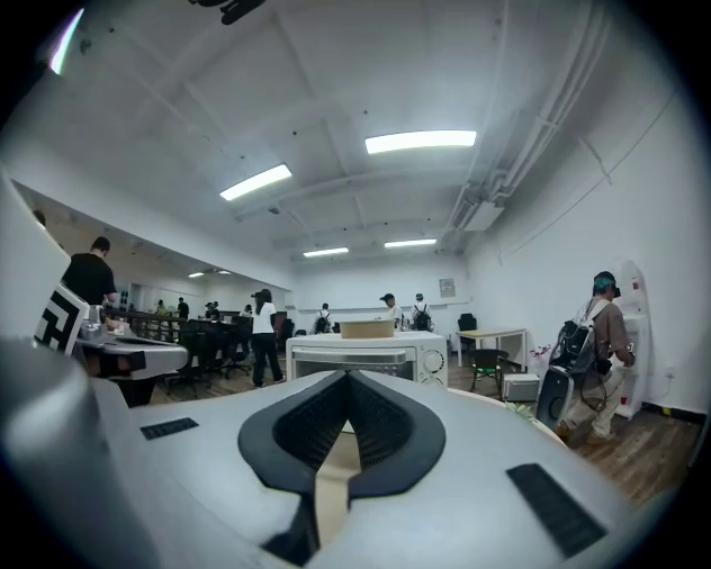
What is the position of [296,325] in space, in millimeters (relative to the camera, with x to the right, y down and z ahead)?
(-1837, 1281, 5043)

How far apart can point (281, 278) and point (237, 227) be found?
6.190ft

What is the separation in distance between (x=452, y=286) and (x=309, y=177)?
4278 mm

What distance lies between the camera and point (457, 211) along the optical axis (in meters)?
2.784

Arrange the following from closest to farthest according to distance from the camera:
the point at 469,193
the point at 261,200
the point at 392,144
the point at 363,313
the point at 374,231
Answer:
the point at 392,144 → the point at 469,193 → the point at 261,200 → the point at 374,231 → the point at 363,313

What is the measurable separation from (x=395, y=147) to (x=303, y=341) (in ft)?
6.470

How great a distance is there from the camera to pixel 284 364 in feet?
11.548

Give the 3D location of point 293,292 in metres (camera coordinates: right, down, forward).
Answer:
(-1.976, 0.267, 5.182)

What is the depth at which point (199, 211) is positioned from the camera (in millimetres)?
2289

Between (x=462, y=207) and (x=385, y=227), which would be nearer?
(x=462, y=207)

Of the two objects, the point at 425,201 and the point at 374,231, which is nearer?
the point at 425,201

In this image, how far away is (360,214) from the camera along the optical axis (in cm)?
346.2

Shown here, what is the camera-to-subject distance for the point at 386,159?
2.255m

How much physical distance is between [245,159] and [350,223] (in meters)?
2.486

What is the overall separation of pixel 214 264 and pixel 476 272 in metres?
5.832

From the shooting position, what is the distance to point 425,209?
329.5cm

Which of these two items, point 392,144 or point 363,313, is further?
point 363,313

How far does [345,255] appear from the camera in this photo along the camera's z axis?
488.6cm

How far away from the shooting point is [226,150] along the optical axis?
181.1 centimetres

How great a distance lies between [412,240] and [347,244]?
182.9 cm

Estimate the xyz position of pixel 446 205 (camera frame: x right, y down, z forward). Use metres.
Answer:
(1.860, -1.628, 3.082)

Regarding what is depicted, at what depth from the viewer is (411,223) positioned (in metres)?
3.800

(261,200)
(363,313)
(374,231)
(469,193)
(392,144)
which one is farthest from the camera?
(363,313)
